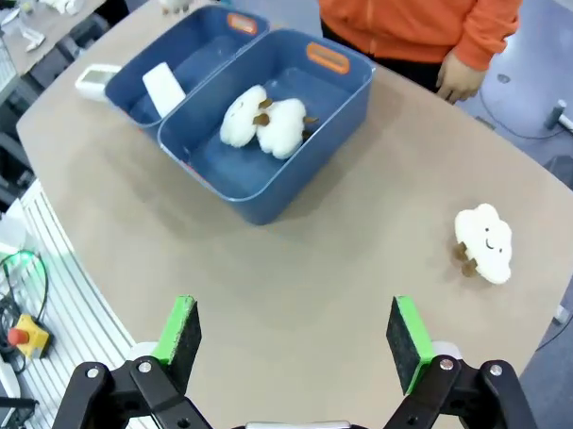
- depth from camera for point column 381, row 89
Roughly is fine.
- About 53 cm.
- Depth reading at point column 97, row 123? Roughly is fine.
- About 63 cm.
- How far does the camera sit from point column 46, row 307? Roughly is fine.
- About 65 cm.
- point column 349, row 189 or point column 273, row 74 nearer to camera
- Point column 349, row 189.
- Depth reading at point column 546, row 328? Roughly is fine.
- About 34 cm.
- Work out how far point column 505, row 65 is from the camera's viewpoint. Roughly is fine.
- About 161 cm.
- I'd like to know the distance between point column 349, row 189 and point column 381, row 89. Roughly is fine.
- About 20 cm.
